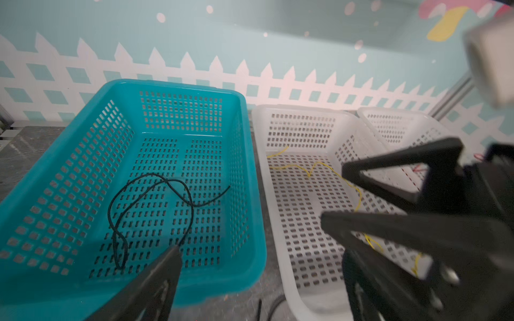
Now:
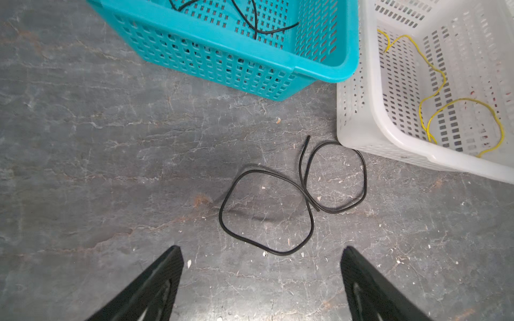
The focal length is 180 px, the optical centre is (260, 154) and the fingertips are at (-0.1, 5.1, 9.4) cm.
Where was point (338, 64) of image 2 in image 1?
[248, 266]
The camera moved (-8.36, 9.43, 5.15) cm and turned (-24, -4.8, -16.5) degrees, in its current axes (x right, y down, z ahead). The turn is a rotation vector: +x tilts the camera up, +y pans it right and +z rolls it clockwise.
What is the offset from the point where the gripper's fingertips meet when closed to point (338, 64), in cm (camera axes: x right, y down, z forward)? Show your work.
Match in image 1: (248, 266)
Lens distortion: small, but non-square pixels can throw off triangulation
Depth ≈ 17.1 cm
Right of the camera ≈ 7.4 cm
Down from the camera ≈ -8.0 cm
From the fingertips = (right, down, depth) − fingertips = (7.4, -8.0, 17.1) − (-0.1, 5.1, 9.4) = (7.5, -13.1, 7.7) cm
Would closing now pinch that exact spot? no
